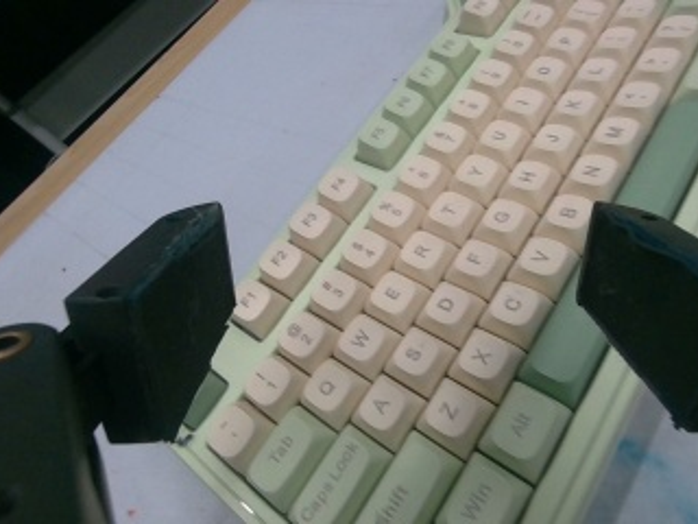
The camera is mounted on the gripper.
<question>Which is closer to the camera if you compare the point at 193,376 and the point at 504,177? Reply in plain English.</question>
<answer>Comparing the point at 193,376 with the point at 504,177, the nearer to the camera is the point at 193,376.</answer>
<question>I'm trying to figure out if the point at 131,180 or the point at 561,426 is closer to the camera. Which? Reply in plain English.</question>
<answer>Of the point at 561,426 and the point at 131,180, the one nearer the lens is the point at 561,426.</answer>
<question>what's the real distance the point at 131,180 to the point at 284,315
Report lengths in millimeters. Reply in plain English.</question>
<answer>Straight-line distance, the point at 131,180 to the point at 284,315: 211 mm.</answer>
